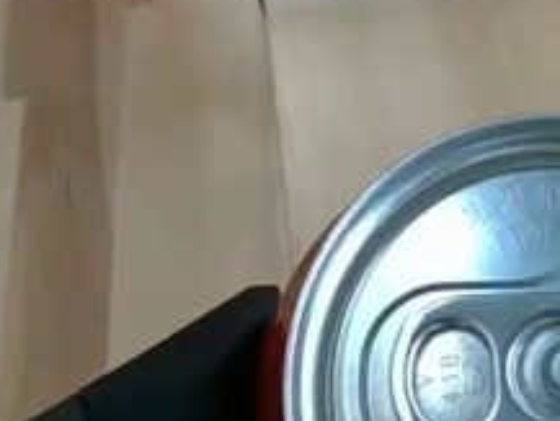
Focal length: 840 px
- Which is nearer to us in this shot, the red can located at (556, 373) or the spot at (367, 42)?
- The red can located at (556, 373).
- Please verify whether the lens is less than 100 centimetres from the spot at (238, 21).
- Yes.
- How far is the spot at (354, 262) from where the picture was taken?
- Approx. 8 centimetres.
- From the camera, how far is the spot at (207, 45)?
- Approx. 42 centimetres.
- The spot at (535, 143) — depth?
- Approx. 8 centimetres.
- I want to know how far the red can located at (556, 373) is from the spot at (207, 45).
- Approx. 36 centimetres.
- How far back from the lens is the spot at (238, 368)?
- Approx. 9 centimetres.
